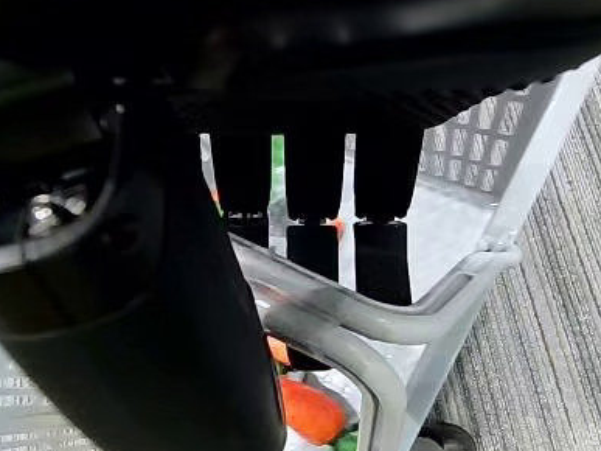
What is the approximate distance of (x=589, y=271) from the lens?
0.583 meters

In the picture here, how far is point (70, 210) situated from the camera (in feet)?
0.171

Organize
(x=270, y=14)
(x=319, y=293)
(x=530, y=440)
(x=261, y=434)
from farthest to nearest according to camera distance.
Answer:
1. (x=530, y=440)
2. (x=319, y=293)
3. (x=261, y=434)
4. (x=270, y=14)

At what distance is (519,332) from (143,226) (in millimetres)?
611

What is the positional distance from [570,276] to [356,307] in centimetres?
55.4

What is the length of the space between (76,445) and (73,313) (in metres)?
0.345

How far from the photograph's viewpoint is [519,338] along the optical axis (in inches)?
22.62

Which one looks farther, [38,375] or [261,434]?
[261,434]

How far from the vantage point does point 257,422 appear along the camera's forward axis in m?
0.078

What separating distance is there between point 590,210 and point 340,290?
1.931ft

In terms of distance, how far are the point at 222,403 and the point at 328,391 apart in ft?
1.371

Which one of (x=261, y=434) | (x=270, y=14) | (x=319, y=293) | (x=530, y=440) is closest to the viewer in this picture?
(x=270, y=14)

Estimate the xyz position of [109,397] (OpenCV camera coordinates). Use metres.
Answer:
(-0.027, 0.024, 0.062)

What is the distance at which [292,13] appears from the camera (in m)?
0.050

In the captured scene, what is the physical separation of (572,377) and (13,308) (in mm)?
630

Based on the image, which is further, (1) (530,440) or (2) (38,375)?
(1) (530,440)

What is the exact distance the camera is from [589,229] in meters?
0.600

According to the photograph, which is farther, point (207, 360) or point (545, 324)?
point (545, 324)

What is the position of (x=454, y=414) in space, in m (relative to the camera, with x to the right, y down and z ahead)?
(0.189, 0.233, 0.561)

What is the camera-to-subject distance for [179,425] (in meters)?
0.070

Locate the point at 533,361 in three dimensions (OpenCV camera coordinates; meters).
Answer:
(0.280, 0.165, 0.561)

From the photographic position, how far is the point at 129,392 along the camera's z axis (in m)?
0.062

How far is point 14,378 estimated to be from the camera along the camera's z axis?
31.3cm
